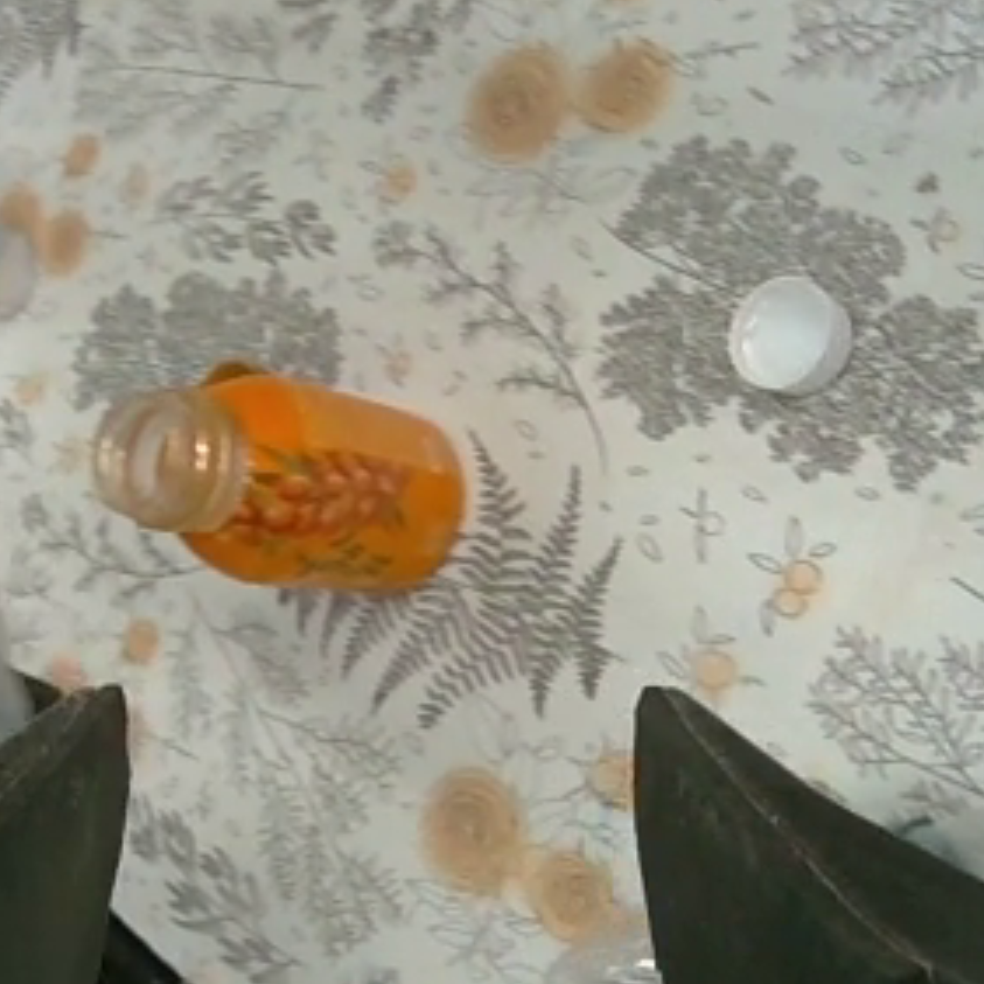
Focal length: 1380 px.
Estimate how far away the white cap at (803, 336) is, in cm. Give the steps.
True size ≈ 3.4 cm
Edges: (730, 336), (849, 336)
Apparent size = 849 − 730 = 119 px
Depth = focal length × true size / apparent size = 1380 × 3.4 / 119 = 39.4 cm
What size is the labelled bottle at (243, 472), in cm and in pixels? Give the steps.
True size ≈ 11.8 cm
Edges: (101, 434), (456, 529)
Apparent size = √((456 − 101)² + (529 − 434)²) = 367 px
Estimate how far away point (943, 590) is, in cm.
35.2
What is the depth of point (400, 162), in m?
0.485
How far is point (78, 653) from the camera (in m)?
0.571
